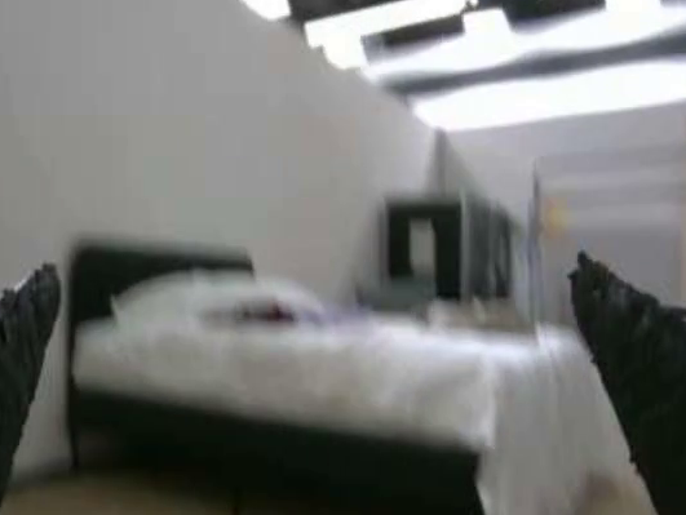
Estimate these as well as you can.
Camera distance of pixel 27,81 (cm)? 265.4 cm, roughly.
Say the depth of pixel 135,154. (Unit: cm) The depth is 321.9 cm.
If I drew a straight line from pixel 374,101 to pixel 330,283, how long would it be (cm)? Roughly 138.7 cm in a straight line.
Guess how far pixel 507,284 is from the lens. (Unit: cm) Estimated at 607.6 cm.
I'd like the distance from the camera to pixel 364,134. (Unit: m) Approximately 5.575 m.
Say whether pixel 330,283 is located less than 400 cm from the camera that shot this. no
